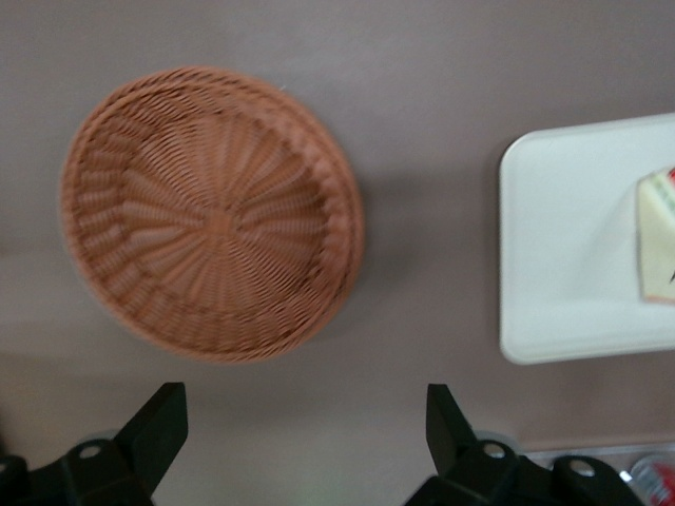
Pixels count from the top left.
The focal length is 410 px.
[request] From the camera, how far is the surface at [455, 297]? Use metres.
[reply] 0.472 m or so.
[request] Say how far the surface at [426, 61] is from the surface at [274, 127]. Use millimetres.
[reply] About 159 mm.
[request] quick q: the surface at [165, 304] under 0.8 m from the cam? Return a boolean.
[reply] True
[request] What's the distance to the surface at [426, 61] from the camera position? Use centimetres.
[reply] Around 39.0 cm.
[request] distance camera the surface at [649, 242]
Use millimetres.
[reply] 445 mm, roughly.
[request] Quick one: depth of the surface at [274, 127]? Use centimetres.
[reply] Estimated at 38.8 cm.
